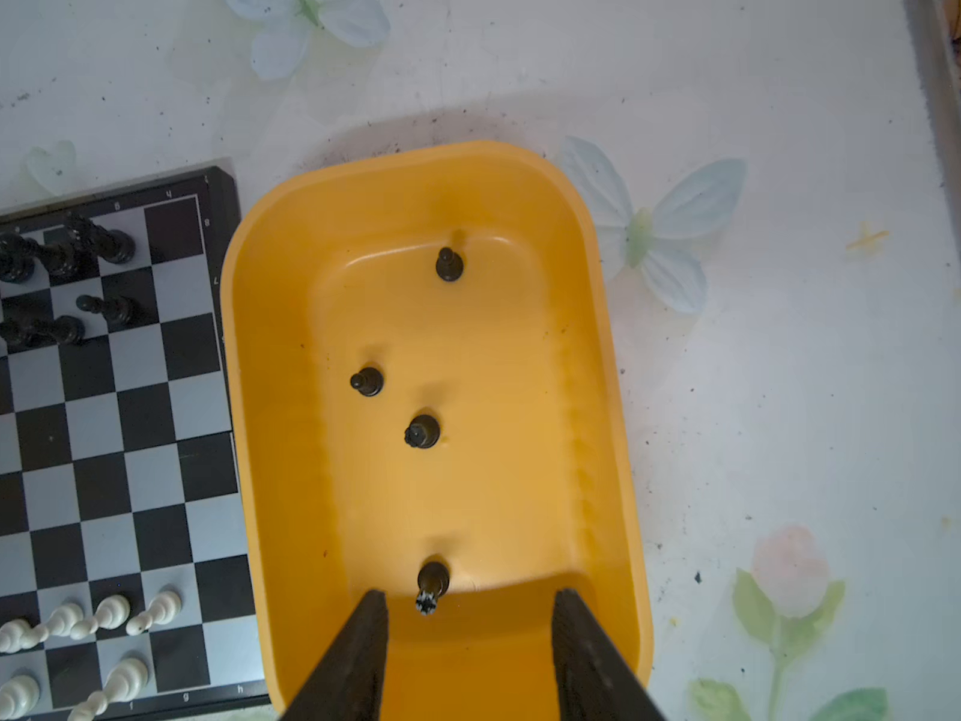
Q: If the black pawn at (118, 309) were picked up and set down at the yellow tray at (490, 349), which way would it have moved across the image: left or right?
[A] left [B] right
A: [B] right
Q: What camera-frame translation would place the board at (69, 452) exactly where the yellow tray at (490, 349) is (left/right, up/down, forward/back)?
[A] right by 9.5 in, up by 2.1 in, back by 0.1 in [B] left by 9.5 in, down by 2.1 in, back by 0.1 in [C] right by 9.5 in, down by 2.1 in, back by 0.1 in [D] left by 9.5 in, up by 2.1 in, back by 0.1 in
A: [A] right by 9.5 in, up by 2.1 in, back by 0.1 in
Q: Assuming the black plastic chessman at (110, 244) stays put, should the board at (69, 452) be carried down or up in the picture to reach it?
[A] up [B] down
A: [A] up
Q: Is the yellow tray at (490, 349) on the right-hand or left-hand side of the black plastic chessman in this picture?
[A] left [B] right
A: [B] right
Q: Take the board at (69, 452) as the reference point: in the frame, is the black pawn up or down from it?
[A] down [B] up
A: [B] up
